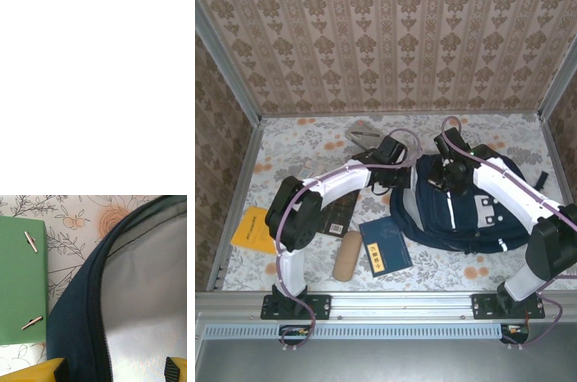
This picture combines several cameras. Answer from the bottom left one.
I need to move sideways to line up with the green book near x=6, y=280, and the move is 7.7 cm left.
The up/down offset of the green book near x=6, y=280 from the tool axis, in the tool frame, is 3.3 cm up.
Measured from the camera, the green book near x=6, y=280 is 12.0 cm away.
